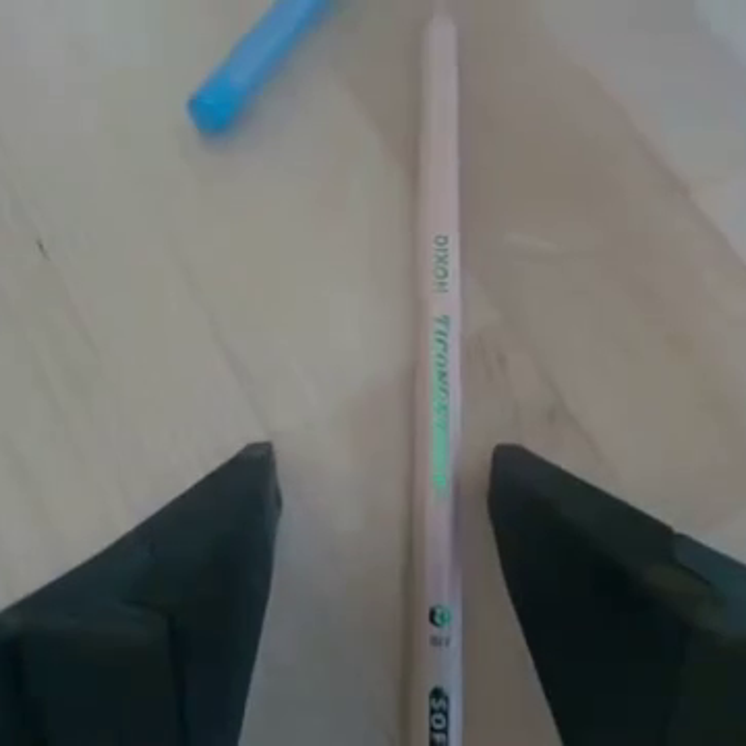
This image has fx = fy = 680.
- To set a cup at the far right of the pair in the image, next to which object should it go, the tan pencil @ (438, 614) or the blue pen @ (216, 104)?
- The tan pencil
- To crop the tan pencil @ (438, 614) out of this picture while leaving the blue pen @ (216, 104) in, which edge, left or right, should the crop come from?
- Right
